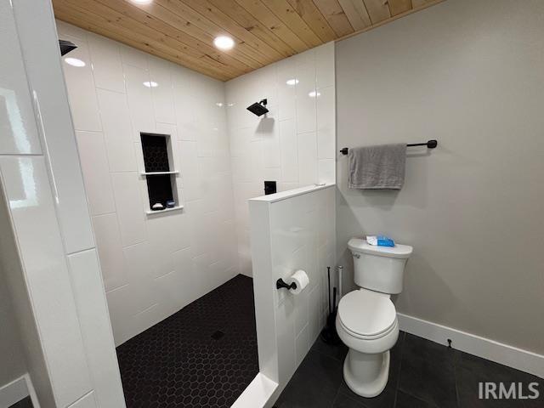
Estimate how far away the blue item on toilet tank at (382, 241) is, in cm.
173.7
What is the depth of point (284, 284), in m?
1.30
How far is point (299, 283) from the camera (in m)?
1.33
